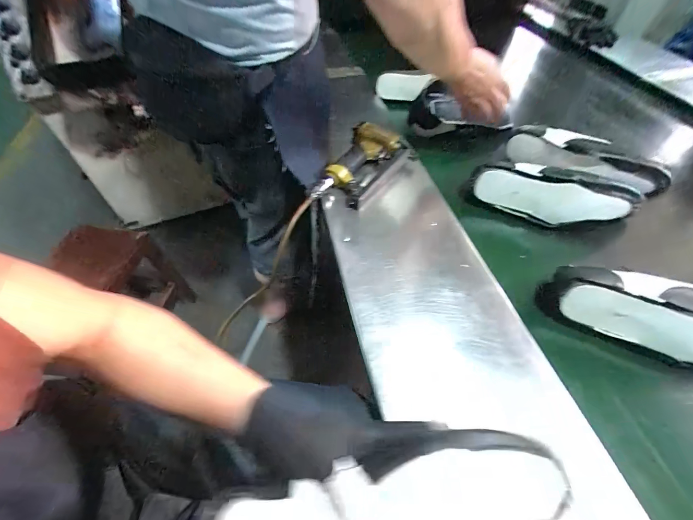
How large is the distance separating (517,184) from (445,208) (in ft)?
0.423

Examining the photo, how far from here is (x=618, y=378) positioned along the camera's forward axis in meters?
0.405

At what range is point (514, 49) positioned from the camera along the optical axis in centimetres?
172.7

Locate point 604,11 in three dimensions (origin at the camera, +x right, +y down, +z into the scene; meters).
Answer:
(1.119, -1.076, 1.378)

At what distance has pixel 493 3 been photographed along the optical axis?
1.505 ft

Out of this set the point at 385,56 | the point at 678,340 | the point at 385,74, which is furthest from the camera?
the point at 385,74

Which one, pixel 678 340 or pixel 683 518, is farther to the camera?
pixel 678 340

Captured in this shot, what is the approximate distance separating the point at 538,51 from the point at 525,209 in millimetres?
1693

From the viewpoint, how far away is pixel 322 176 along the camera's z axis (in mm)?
583

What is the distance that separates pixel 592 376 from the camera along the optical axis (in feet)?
1.363

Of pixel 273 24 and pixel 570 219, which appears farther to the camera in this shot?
pixel 570 219

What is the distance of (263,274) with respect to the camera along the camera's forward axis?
91.3 cm

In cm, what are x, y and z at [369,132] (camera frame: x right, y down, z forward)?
(4.5, -25.0, 62.5)

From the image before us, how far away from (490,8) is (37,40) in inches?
44.35

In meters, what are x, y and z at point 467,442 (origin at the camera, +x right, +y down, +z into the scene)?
(0.097, 0.147, 0.256)

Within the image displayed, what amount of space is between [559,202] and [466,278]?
24.3cm

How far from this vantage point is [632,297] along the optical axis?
1.338 feet

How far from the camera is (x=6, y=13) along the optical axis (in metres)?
0.856

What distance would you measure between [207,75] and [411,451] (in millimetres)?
597

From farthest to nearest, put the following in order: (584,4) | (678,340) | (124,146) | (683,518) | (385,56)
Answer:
(584,4) > (124,146) > (385,56) > (678,340) > (683,518)

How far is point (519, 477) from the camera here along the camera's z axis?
0.239 metres

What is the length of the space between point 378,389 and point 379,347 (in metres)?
0.051

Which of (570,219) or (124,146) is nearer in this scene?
(570,219)
